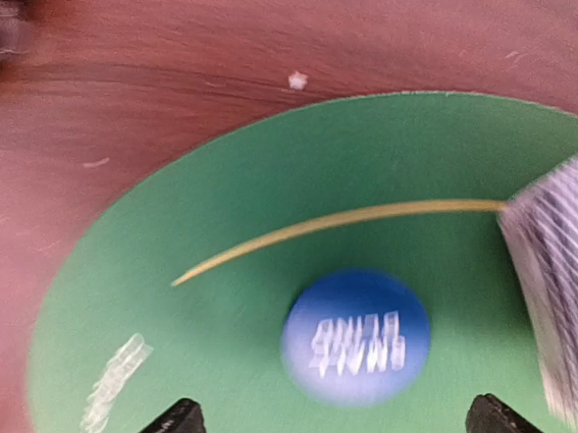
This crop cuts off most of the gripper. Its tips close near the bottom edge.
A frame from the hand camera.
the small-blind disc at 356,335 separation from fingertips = 1.1 inches
